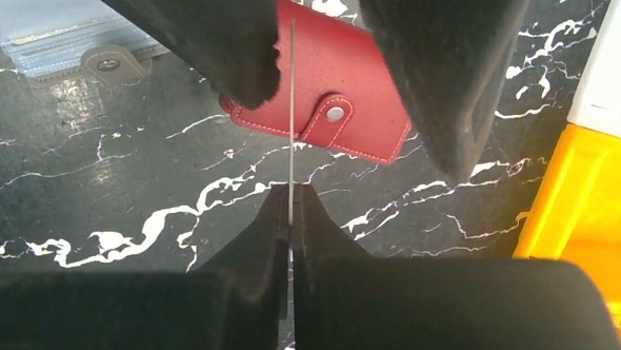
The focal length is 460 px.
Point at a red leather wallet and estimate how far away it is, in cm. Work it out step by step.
Location: (352, 118)
Endpoints: (303, 142), (349, 25)
Span in pixels = sqrt((349 - 303)^2 + (142 - 25)^2) = 126 px
True span: about 6.9 cm
Distance from the camera = focal length * true span / span in pixels = 460 * 6.9 / 126 = 25.2 cm
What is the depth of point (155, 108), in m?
0.259
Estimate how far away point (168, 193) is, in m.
0.280
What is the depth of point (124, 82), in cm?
22.6
